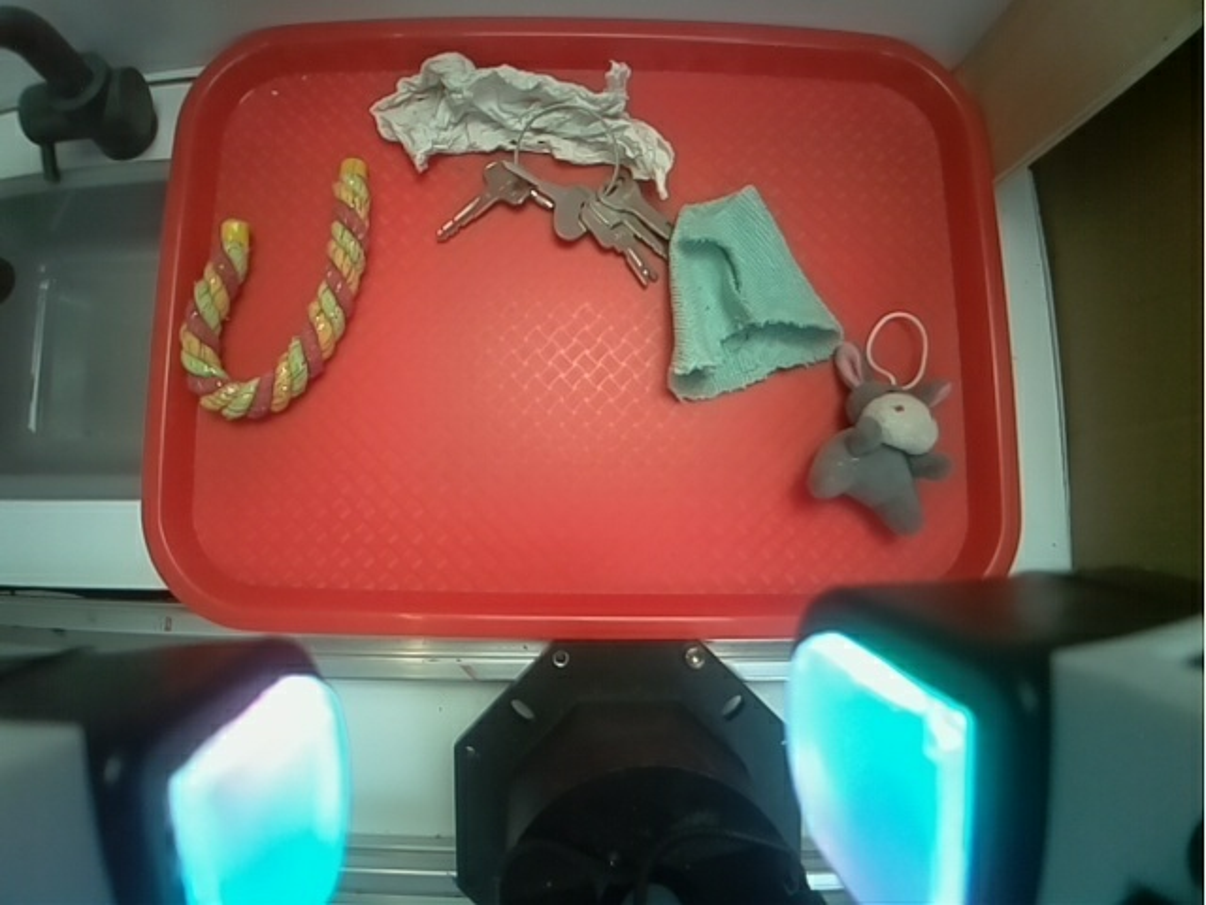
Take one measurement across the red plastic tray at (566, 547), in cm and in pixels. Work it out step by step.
Real size ≈ 40.2 cm
Opposite edges: (157, 329), (1005, 329)
Size in the image = 1005 − 157 = 848 px
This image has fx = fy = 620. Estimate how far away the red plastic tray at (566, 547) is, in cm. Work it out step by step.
Distance from the camera = focal length × real size ÷ size in the image = 620 × 40.2 ÷ 848 = 29.4 cm
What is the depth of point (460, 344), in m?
0.294
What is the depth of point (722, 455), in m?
0.293
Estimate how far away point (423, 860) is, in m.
0.279
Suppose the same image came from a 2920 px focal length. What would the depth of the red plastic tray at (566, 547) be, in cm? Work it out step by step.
Distance from the camera = focal length × real size ÷ size in the image = 2920 × 40.2 ÷ 848 = 138.4 cm
